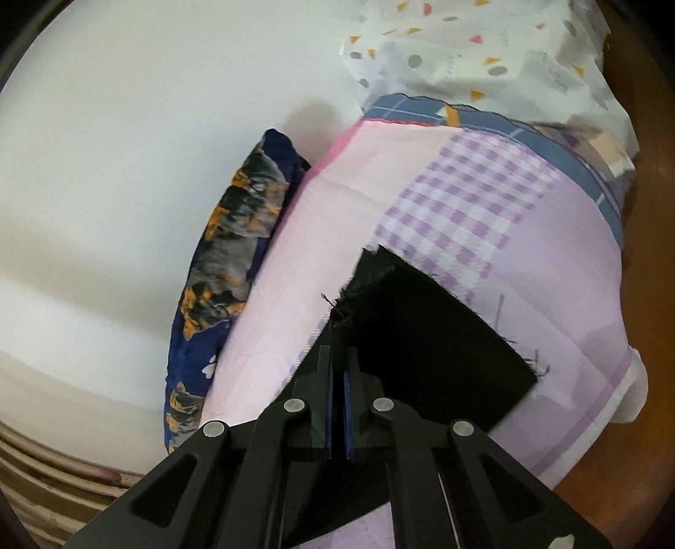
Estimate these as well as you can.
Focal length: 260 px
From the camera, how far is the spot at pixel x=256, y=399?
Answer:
15.3 in
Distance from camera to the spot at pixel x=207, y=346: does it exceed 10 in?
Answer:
yes
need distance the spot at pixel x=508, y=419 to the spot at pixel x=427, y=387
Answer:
2.7 in
